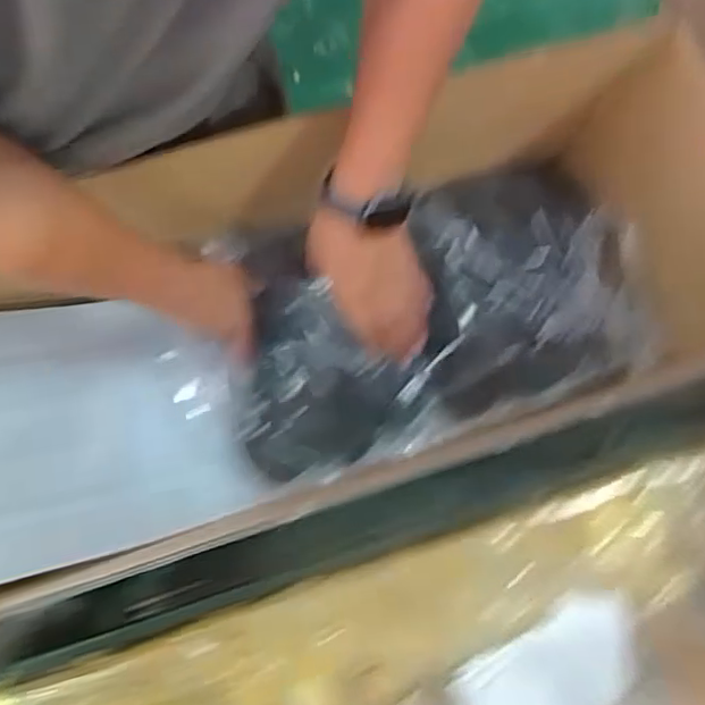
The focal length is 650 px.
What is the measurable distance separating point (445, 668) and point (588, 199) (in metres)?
0.511

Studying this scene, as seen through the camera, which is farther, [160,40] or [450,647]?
[450,647]

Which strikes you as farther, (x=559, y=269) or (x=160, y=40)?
(x=559, y=269)

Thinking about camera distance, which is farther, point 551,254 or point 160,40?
point 551,254

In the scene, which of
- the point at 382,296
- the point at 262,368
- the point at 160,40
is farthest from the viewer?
the point at 262,368

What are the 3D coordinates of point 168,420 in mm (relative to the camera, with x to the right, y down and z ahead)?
(-198, 70, 682)

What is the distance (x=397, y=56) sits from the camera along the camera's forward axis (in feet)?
1.498

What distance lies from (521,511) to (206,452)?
12.57 inches

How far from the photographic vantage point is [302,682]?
2.051 feet

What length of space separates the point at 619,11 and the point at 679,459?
1.543 m

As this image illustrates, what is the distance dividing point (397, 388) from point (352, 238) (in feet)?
0.686

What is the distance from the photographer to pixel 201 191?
65.3 centimetres

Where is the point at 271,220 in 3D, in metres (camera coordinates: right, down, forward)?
(-0.108, -0.173, 0.830)

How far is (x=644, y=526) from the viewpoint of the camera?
693 mm

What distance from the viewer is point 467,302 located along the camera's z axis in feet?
2.411

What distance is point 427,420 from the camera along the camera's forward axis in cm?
76.2

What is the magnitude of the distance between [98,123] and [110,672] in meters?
0.479

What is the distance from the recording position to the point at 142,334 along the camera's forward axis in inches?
26.91

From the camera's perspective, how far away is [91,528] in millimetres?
620

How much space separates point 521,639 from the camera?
2.131ft

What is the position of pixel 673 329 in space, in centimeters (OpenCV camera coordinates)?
(32.7, -2.8, 73.4)

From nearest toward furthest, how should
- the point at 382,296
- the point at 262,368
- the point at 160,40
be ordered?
the point at 160,40
the point at 382,296
the point at 262,368
